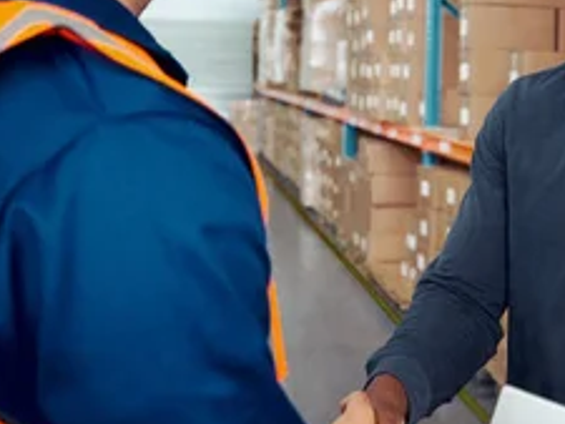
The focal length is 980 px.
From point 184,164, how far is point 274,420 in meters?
0.22

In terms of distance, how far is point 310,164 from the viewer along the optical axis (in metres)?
9.70

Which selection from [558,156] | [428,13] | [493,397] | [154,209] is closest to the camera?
[154,209]

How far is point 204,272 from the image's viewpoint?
0.78 metres

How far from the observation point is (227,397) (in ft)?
2.60

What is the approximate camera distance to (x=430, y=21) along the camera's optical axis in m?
5.41

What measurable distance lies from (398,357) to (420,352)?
5 cm

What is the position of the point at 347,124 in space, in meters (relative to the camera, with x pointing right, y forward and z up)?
(0.53, 7.96, 0.71)

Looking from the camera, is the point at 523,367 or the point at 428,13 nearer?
the point at 523,367

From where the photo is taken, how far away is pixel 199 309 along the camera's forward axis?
775mm

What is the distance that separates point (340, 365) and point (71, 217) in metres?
4.51

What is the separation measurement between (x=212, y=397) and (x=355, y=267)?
660 cm

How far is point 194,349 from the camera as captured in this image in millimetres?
774

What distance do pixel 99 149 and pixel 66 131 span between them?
0.03 m

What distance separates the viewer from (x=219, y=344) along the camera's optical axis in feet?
2.57

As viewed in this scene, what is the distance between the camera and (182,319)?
30.3 inches

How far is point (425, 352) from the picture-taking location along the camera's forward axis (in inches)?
65.8

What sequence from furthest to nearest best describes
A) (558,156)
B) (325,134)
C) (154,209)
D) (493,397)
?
(325,134) → (493,397) → (558,156) → (154,209)

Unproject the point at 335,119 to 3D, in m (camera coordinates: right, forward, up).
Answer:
(0.45, 8.43, 0.79)

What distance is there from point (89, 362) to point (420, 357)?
97 cm

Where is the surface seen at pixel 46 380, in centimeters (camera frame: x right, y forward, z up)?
(-17, 79, -12)

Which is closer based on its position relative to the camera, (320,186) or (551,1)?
(551,1)

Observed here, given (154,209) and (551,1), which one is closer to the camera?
(154,209)
